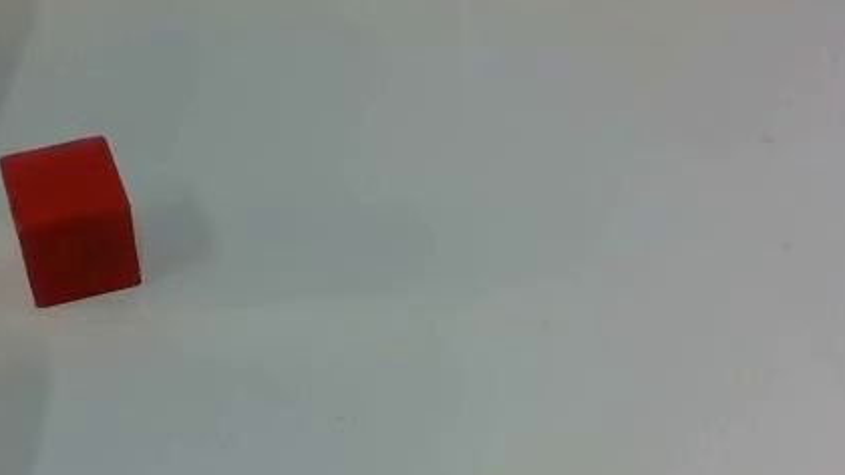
| the red cube est. width (centimeters) | 4.8 |
| the red cube depth value (centimeters) | 51.9 |
